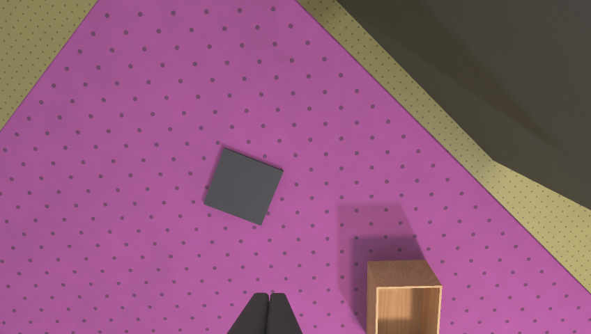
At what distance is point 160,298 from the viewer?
0.467 metres

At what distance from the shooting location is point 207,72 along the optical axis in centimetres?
40.1

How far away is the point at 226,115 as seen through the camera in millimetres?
412

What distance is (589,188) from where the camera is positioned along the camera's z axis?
2.526ft

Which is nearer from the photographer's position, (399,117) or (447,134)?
(399,117)

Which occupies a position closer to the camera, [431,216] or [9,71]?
[431,216]

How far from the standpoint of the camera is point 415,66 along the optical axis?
3.632ft

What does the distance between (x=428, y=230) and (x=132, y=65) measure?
357 millimetres

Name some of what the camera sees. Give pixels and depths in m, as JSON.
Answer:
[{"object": "bin", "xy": [405, 302], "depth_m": 0.463}, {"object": "tile", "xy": [243, 186], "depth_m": 0.428}]

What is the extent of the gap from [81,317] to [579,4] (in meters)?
0.616

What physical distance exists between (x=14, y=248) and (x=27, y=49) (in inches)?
42.30

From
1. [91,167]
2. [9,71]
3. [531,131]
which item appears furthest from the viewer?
[9,71]

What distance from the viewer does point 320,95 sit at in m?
0.406

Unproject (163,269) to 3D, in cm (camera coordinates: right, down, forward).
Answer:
(-15.1, 11.8, 45.8)

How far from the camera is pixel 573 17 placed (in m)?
0.382

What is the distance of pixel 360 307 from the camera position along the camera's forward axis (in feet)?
1.536

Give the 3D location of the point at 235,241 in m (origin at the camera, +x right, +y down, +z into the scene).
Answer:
(-0.067, 0.083, 0.448)

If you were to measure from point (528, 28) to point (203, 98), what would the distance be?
1.247 ft
